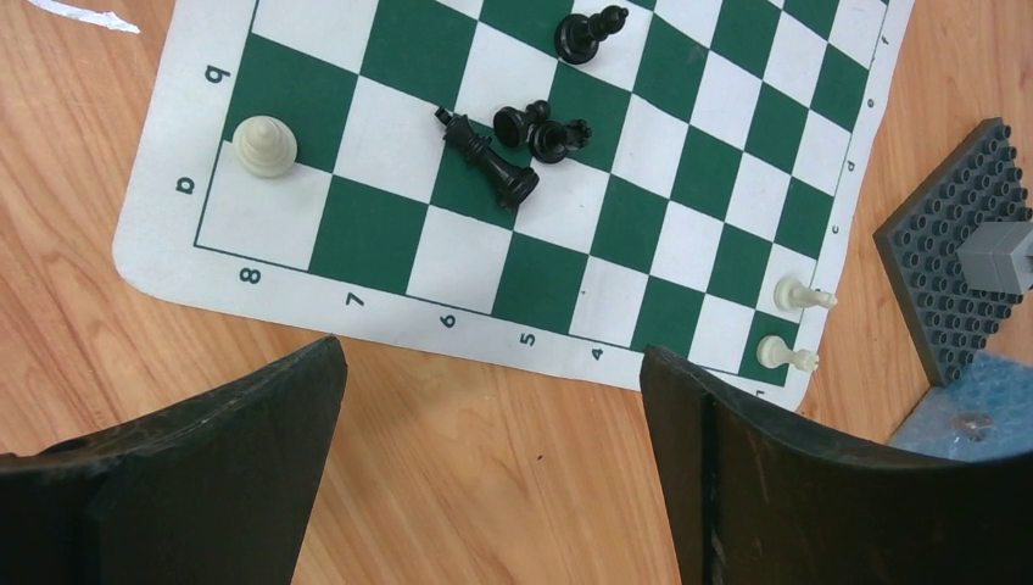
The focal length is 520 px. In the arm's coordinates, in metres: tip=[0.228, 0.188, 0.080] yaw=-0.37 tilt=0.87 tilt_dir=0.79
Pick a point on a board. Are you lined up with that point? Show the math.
Board: at (363, 249)
Going straight down, the gripper lands at: (428, 319)
Error right in the picture ~ -0.024 m
Error up in the picture ~ 0.028 m
Picture right, in the arm's axes = (cos(yaw), sin(yaw)) = (cos(-0.37), sin(-0.37)) = (0.932, -0.362)
Picture up, in the arm's axes = (-sin(yaw), cos(yaw)) = (0.362, 0.932)
Move = error right * picture right + error up * picture up = -0.024 * (0.932, -0.362) + 0.028 * (0.362, 0.932) = (-0.012, 0.035) m
Target = tip + move = (0.228, 0.188) + (-0.012, 0.035) = (0.216, 0.223) m
Length of the move = sqrt((-0.012)**2 + 0.035**2) = 0.037 m
Lined up (within 0.02 m)? 0.037 >= 0.02, so no
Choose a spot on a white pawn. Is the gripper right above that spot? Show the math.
White pawn: at (263, 137)
Going straight down, the gripper lands at: (428, 319)
Error right in the picture ~ -0.056 m
Error up in the picture ~ 0.065 m
Picture right, in the arm's axes = (cos(yaw), sin(yaw)) = (cos(-0.37), sin(-0.37)) = (0.932, -0.362)
Picture up, in the arm's axes = (-sin(yaw), cos(yaw)) = (0.362, 0.932)
Move = error right * picture right + error up * picture up = -0.056 * (0.932, -0.362) + 0.065 * (0.362, 0.932) = (-0.029, 0.081) m
Target = tip + move = (0.228, 0.188) + (-0.029, 0.081) = (0.199, 0.269) m
Length of the move = sqrt((-0.029)**2 + 0.081**2) = 0.086 m
Lined up (within 0.02 m)? 0.086 >= 0.02, so no
